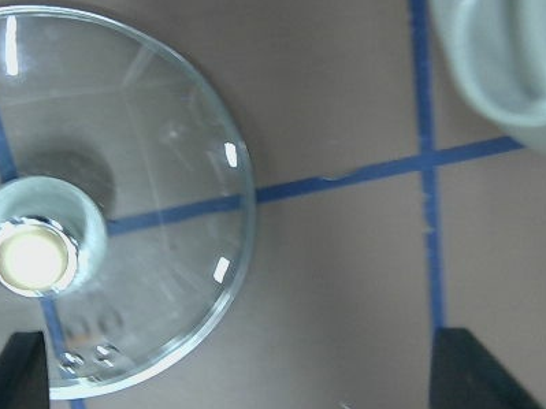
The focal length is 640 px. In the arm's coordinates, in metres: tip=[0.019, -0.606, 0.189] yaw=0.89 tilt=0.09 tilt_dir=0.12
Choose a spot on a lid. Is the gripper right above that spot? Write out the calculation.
Lid: at (41, 173)
Where the gripper would land: (195, 158)
Gap right in the picture ≈ -0.087 m
Gap up in the picture ≈ -0.006 m
Picture right, in the arm's axes = (cos(yaw), sin(yaw)) = (cos(0.89), sin(0.89)) = (0.629, 0.777)
Picture up, in the arm's axes = (-sin(yaw), cos(yaw)) = (-0.777, 0.629)
Move = gap right × picture right + gap up × picture up = -0.087 × (0.629, 0.777) + (-0.006) × (-0.777, 0.629) = (-0.050, -0.071) m
Target = tip + move = (0.019, -0.606) + (-0.050, -0.071) = (-0.031, -0.677) m
Distance to move = √((-0.050)² + (-0.071)²) = 0.087 m
Lined up (within 0.02 m)? 0.087 ≥ 0.02, so no
